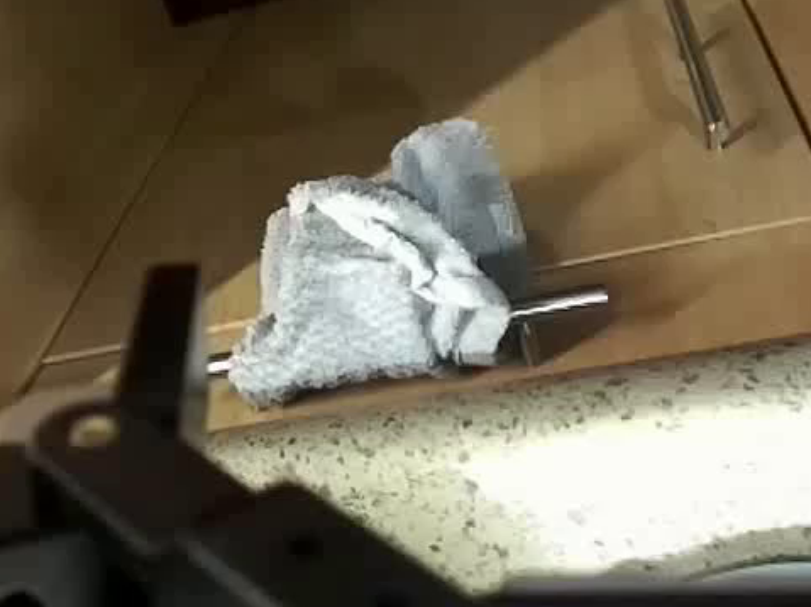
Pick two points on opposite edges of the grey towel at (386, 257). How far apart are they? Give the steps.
Real size ≈ 12.3 cm
Endpoints: (259, 281), (525, 232)
Apparent size = √((525 − 259)² + (281 − 232)²) = 270 px
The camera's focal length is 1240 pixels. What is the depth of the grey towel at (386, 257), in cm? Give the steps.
Distance from the camera = focal length × real size / apparent size = 1240 × 12.3 / 270 = 56.5 cm
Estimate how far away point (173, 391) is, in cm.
12.6
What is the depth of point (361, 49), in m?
1.016
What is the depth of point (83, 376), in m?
0.652
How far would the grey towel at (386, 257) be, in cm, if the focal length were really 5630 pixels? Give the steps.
Distance from the camera = focal length × real size / apparent size = 5630 × 12.3 / 270 = 256.5 cm
